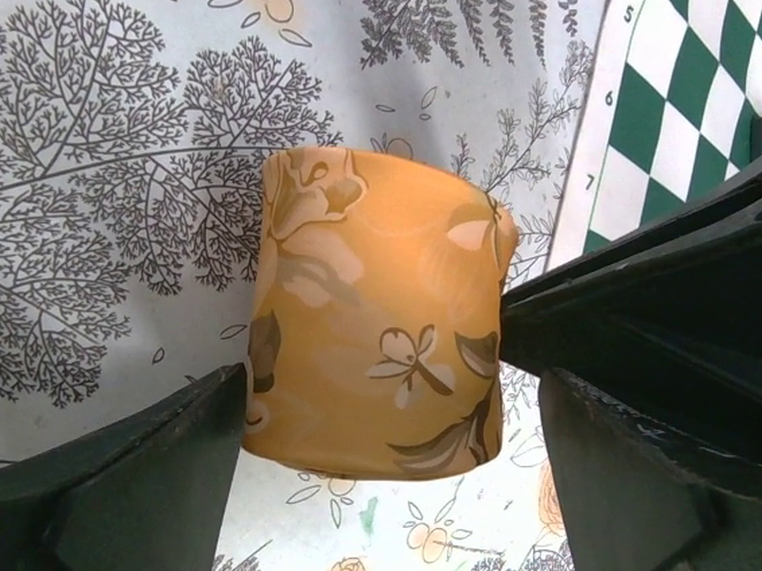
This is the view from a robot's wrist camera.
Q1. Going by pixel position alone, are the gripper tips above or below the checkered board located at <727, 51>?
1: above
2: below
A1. 2

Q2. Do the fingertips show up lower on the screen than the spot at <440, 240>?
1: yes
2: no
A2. 1

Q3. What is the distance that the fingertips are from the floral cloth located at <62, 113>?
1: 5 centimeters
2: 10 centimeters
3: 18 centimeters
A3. 2

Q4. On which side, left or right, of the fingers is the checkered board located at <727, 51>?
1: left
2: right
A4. 2

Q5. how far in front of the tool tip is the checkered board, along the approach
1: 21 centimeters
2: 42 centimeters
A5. 1

